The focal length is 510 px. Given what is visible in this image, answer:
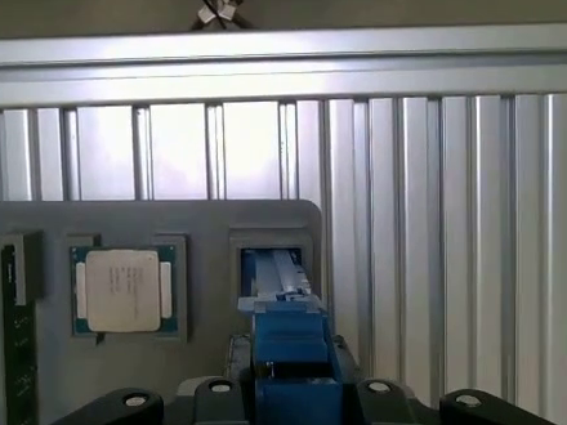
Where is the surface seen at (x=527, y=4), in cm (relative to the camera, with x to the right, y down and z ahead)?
(52.1, -44.5, 109.7)

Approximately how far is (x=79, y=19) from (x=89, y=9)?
31 mm

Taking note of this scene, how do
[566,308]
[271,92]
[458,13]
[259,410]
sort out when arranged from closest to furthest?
[259,410] < [271,92] < [566,308] < [458,13]

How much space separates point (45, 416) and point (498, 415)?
25.2 cm

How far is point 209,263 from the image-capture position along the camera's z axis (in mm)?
268

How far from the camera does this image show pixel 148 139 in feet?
0.885

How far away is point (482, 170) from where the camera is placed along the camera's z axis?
0.931ft

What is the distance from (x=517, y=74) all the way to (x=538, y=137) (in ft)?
0.119

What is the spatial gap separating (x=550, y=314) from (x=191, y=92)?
23.3 cm

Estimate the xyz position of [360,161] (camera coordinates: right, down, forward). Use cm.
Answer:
(4.1, -2.8, 27.9)

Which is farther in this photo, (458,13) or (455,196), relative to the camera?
(458,13)

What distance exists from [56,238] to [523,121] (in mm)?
260

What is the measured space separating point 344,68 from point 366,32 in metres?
0.022

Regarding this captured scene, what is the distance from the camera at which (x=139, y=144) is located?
0.269 meters

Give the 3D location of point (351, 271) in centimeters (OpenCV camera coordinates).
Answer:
(3.7, 3.2, 28.2)

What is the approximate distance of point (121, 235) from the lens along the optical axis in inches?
10.36

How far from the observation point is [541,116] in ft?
0.935

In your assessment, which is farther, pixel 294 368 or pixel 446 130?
pixel 446 130

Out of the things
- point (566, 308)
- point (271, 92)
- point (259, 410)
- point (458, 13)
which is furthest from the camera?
point (458, 13)

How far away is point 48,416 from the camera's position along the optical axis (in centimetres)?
27.0

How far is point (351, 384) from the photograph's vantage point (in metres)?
0.117

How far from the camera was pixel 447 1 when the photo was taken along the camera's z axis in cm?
108.4

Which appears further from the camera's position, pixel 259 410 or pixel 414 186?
pixel 414 186
